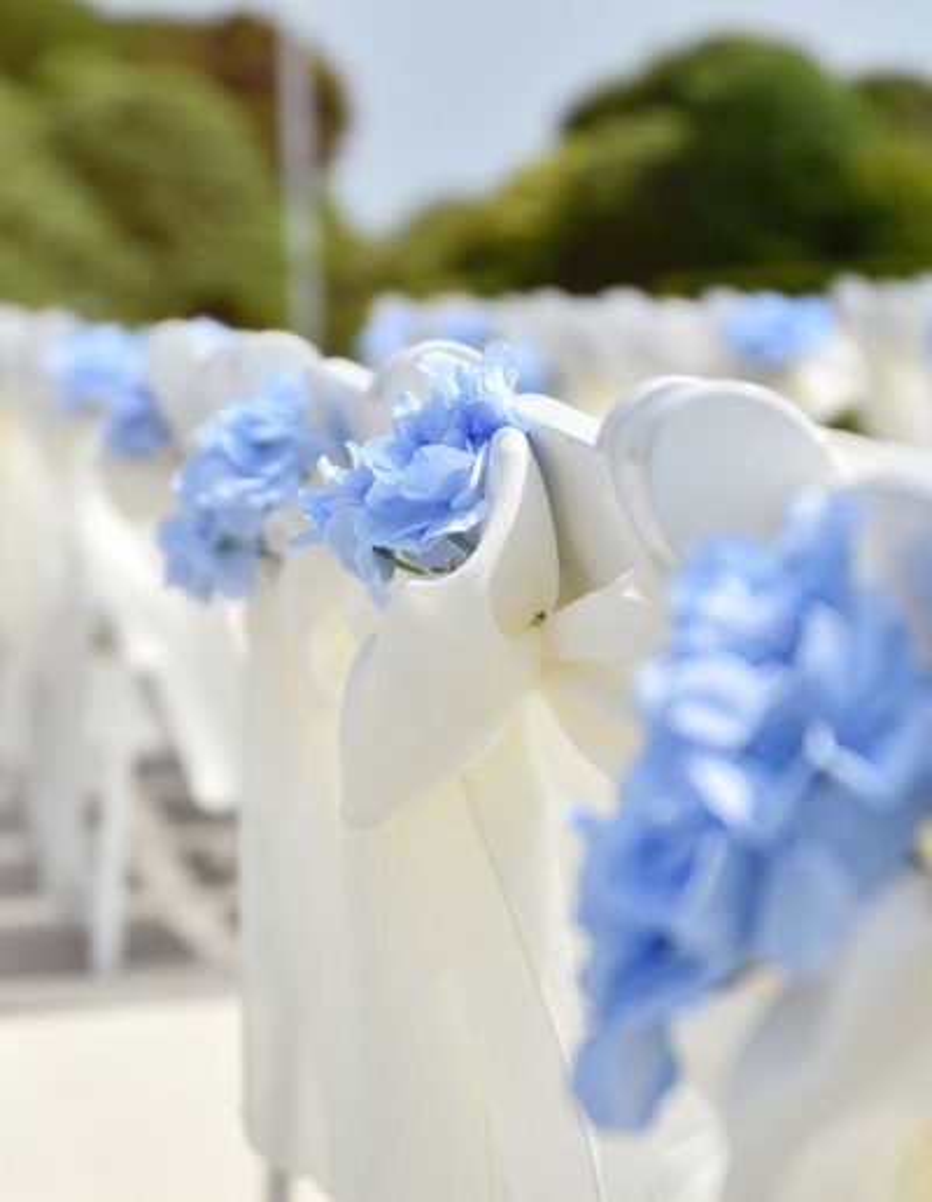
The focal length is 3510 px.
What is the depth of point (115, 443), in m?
3.71
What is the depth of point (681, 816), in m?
1.76
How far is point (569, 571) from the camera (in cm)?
220.3
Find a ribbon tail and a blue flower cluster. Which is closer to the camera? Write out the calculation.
Ribbon tail: pixel (287, 907), depth ≈ 290.4 cm
Blue flower cluster: pixel (418, 476), depth ≈ 219.8 cm
Depths: 219.8 < 290.4
Answer: blue flower cluster
